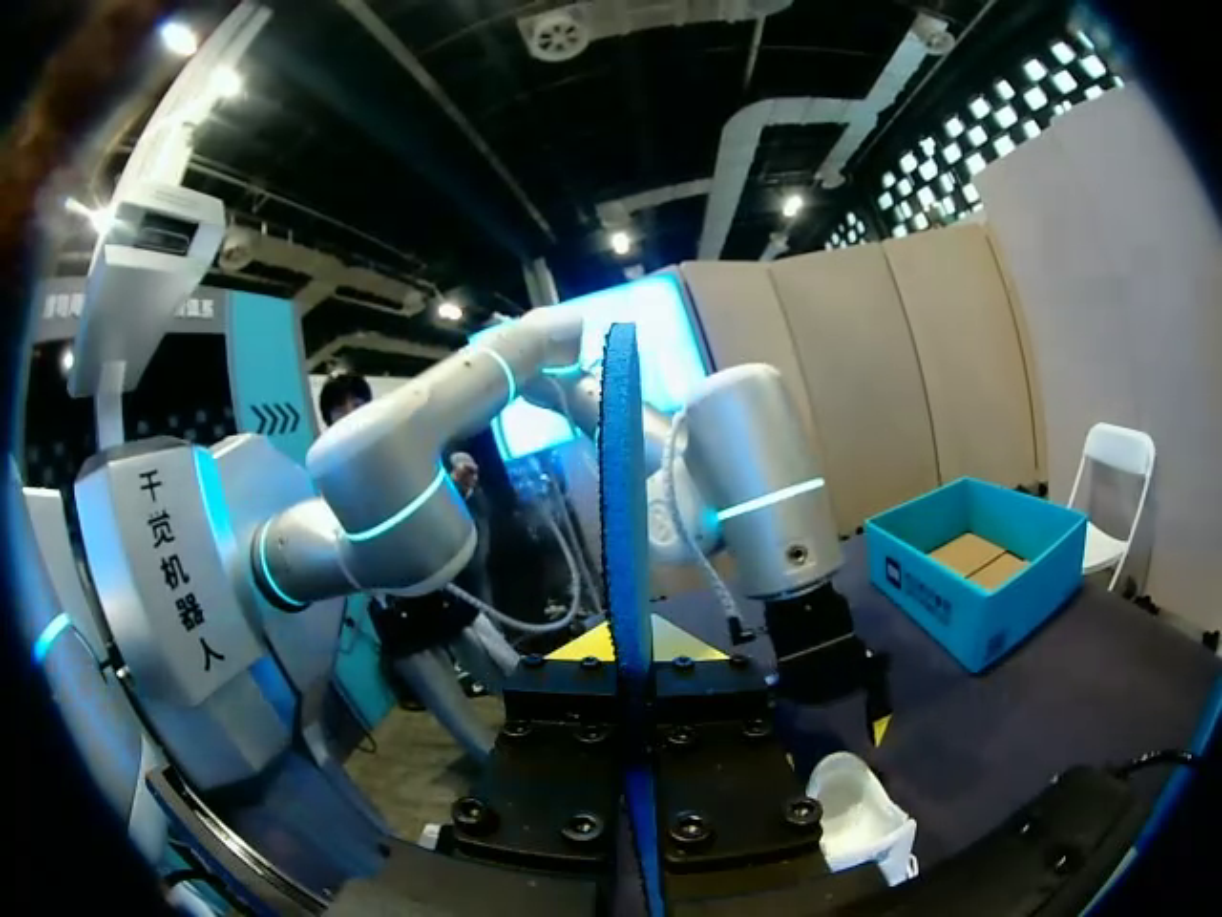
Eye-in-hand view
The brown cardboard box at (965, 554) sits sixty-three centimetres from the camera.
